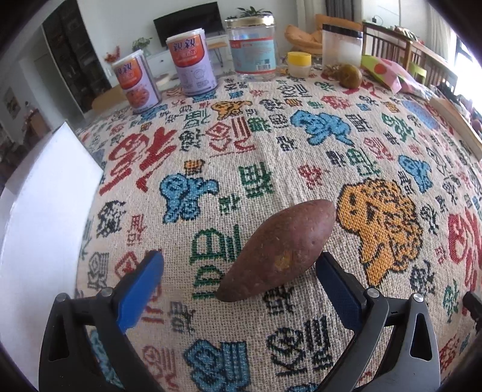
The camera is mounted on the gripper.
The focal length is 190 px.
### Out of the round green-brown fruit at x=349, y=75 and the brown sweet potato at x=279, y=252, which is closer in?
brown sweet potato

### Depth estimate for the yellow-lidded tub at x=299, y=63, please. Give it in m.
0.260

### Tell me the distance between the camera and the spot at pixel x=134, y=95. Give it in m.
0.263

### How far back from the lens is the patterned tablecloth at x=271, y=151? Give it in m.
0.177

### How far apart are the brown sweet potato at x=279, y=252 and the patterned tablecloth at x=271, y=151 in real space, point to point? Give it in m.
0.113

